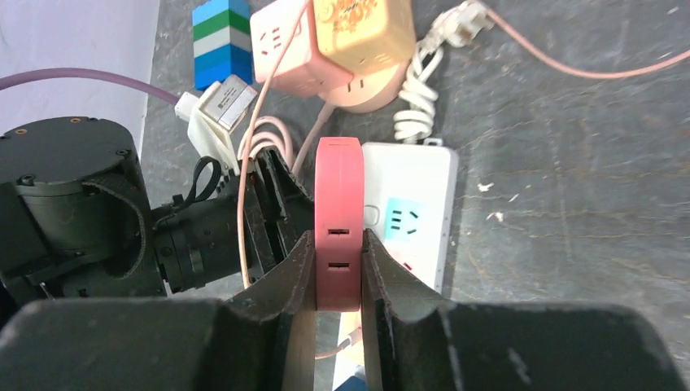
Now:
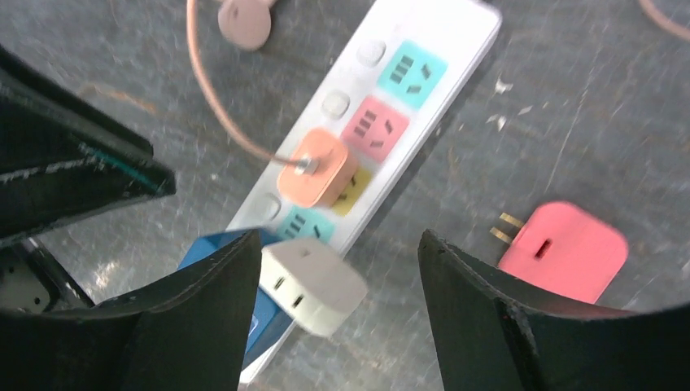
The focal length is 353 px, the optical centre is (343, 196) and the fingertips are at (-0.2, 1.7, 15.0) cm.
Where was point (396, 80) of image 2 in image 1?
[396, 228]
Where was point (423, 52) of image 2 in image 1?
[405, 202]
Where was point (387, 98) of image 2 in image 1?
[396, 243]
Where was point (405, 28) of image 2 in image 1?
[385, 190]
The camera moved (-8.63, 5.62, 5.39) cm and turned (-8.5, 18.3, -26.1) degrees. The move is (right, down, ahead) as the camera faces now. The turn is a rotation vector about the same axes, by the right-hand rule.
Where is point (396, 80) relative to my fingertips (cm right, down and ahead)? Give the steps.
Same point in image 1: (396, 228)
Lens distortion: small
Corrected for the turn = (396, 228) rotated by (8.5, -18.3, 26.1) degrees = (278, 171)
Shift in x = 278 - 396 = -118 px
Pixels from centre = 278 - 343 = -65 px
Depth = (focal length · move right - pixels from centre · move ahead) / shift = (353 · (-8.63) - (-65) · 5.39) / (-118) = (-3046.39 - (-350.35)) / (-118) = -2696.04 / (-118) = 22.8 cm
Right of the camera = (x - centre x) · depth / focal length = (396 - 343) · 22.8 / 353 = 3.4 cm
Down from the camera = (y - centre y) · depth / focal length = (80 - 196) · 22.8 / 353 = -7.5 cm
Offset = (right, down, depth) - fingertips = (3.4, -7.5, 22.8) - (-0.2, 1.7, 15.0) = (3.6, -9.2, 7.8) cm
Would the fingertips close on that exact spot? no
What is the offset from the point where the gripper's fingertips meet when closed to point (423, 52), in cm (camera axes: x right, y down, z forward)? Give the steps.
Same point in image 1: (405, 202)
Lens distortion: small
Corrected for the turn = (405, 202) rotated by (8.5, -18.3, 26.1) degrees = (298, 152)
Shift in x = 298 - 423 = -125 px
Pixels from centre = 298 - 343 = -45 px
Depth = (focal length · move right - pixels from centre · move ahead) / shift = (353 · (-8.63) - (-45) · 5.39) / (-125) = (-3046.39 - (-242.55)) / (-125) = -2803.84 / (-125) = 22.4 cm
Right of the camera = (x - centre x) · depth / focal length = (423 - 343) · 22.4 / 353 = 5.1 cm
Down from the camera = (y - centre y) · depth / focal length = (52 - 196) · 22.4 / 353 = -9.1 cm
Offset = (right, down, depth) - fingertips = (5.1, -9.1, 22.4) - (-0.2, 1.7, 15.0) = (5.3, -10.8, 7.4) cm
Would the fingertips close on that exact spot? no
